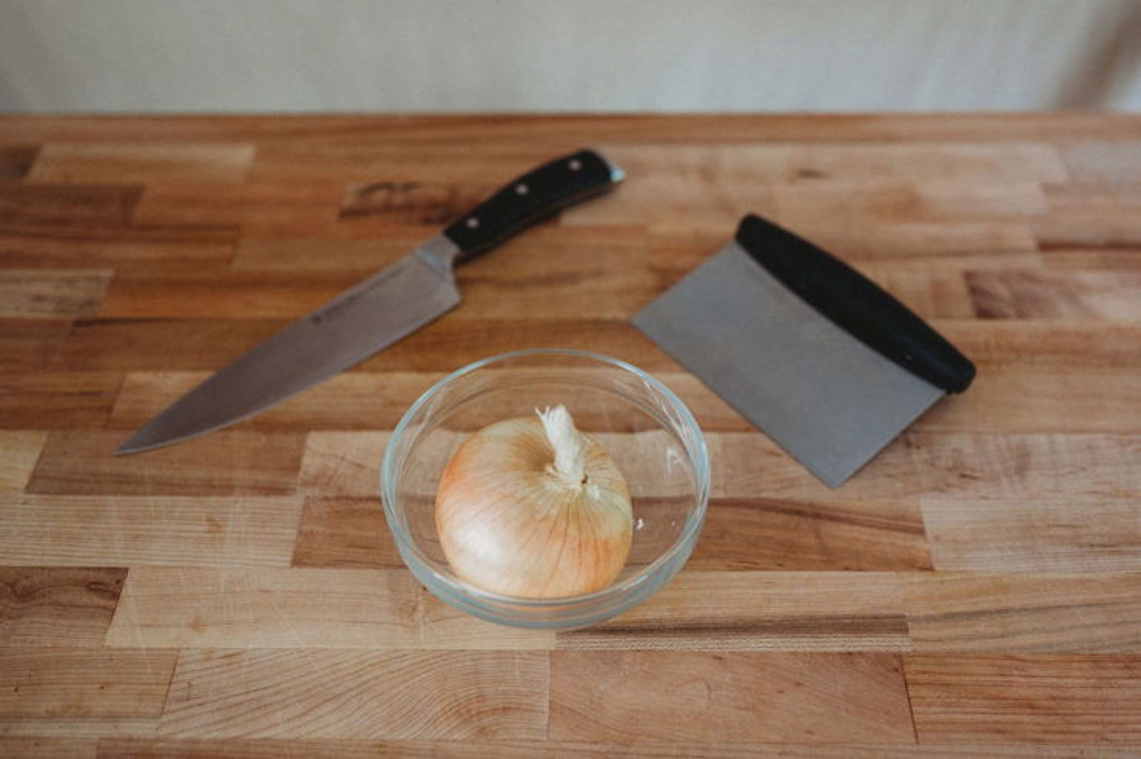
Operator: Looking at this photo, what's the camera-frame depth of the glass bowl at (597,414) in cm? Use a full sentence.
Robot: The glass bowl at (597,414) appears at a camera distance of 64.9 cm.
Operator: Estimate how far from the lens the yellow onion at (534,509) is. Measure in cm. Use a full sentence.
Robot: The distance from the camera to the yellow onion at (534,509) comes out to 54.7 cm.
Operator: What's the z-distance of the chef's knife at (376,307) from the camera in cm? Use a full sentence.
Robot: The chef's knife at (376,307) is at a depth of 68.9 cm.
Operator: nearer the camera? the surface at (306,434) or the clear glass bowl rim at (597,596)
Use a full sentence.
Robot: Looking at the surface at (306,434) and the clear glass bowl rim at (597,596), what sits nearer the lens is the clear glass bowl rim at (597,596).
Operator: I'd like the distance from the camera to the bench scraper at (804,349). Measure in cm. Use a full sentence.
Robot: The camera depth at the bench scraper at (804,349) is 67.3 cm.
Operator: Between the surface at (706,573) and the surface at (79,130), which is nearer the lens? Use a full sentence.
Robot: Out of the surface at (79,130) and the surface at (706,573), closest to the camera is the surface at (706,573).
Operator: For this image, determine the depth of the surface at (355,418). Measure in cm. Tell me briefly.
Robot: The surface at (355,418) sits 65.5 cm from the camera.
